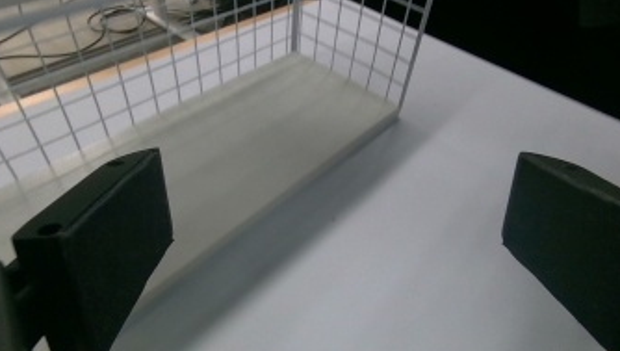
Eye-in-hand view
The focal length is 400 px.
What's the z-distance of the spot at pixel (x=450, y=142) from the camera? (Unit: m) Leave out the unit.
0.412
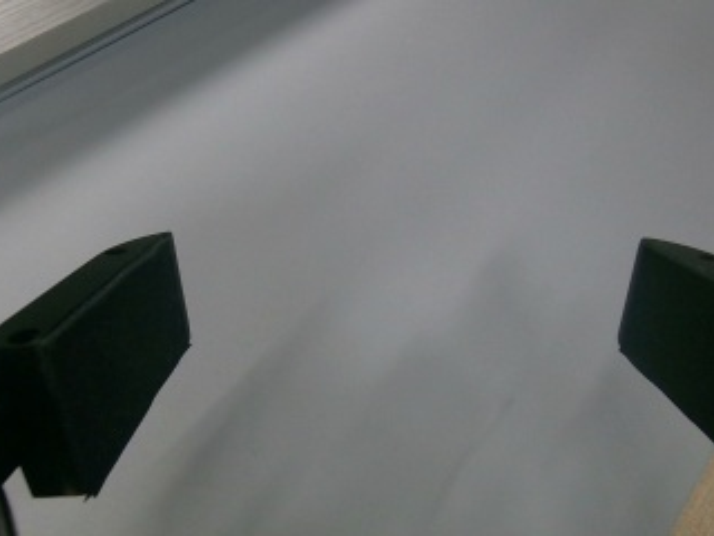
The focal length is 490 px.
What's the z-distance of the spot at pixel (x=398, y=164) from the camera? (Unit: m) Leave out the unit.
0.164
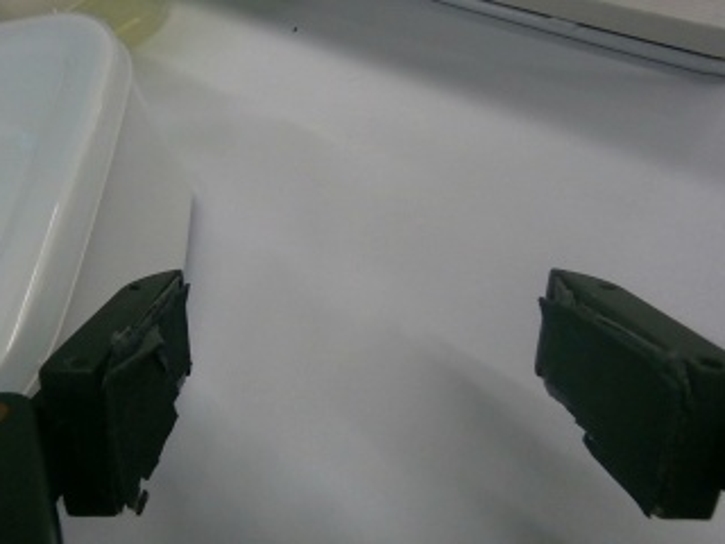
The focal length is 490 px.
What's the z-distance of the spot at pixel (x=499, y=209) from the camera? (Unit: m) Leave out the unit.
0.159
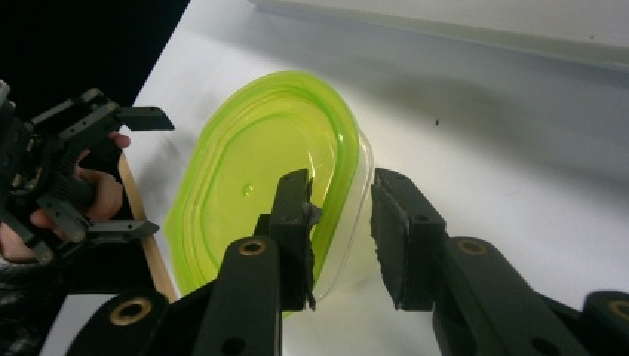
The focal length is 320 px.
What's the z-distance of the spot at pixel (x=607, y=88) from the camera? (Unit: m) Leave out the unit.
0.116
